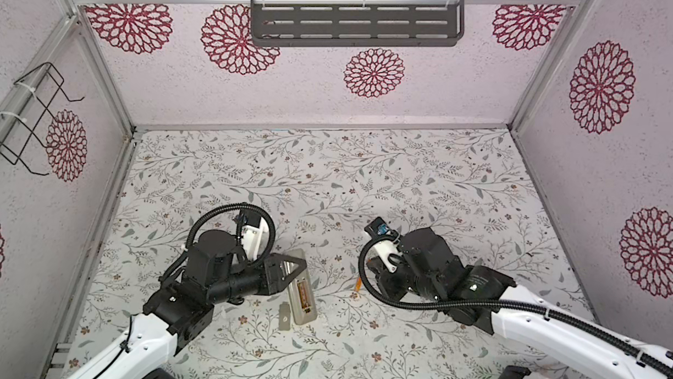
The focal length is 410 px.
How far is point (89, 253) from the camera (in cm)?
101.4
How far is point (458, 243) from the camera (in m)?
0.992
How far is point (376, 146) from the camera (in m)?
1.195
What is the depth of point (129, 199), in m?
1.082
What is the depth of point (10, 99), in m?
0.769
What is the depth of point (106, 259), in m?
0.960
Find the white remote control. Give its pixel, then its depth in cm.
(304, 307), 73.8 cm
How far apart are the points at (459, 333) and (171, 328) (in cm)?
60.2
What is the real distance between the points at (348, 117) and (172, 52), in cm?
54.1
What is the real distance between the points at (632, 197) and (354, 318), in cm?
62.8
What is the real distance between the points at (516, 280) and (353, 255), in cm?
36.9
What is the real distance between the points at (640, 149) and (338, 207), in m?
0.651
